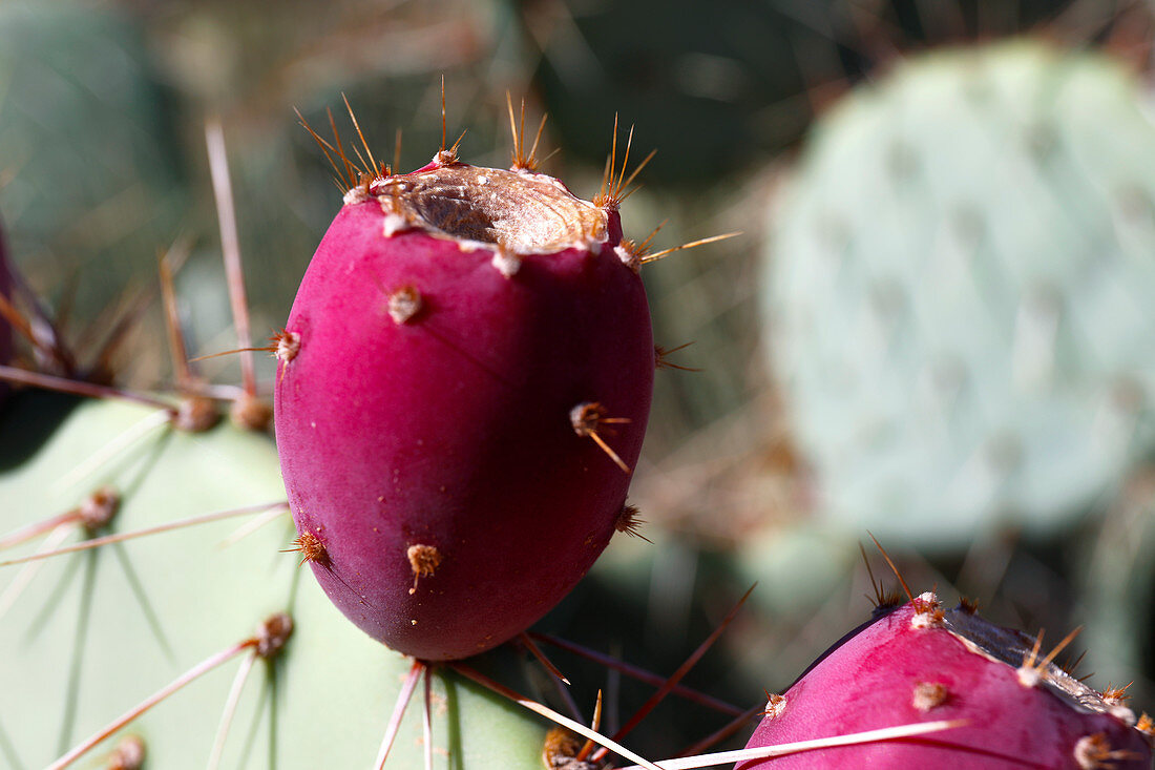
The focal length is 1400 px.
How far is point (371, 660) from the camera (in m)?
0.207
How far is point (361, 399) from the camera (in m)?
0.159
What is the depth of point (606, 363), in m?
0.161
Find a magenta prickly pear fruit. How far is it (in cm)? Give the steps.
Location: (462, 400)
Opposite edges: (424, 657), (497, 171)
Apparent span = sqrt((497 - 424)**2 + (657 - 171)**2) = 491 px
Physical span ~ 5.7 cm
Distance from the camera = focal length * physical span / apparent span = 1400 * 5.7 / 491 = 16.3 cm
